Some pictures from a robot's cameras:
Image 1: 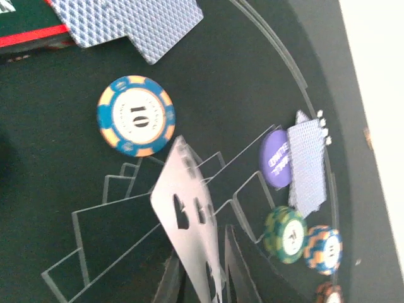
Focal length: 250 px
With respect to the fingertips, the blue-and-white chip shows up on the left side of the frame.
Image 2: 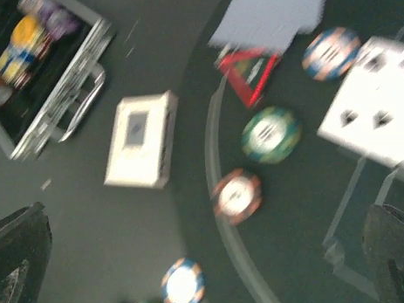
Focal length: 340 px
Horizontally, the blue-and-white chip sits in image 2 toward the right.
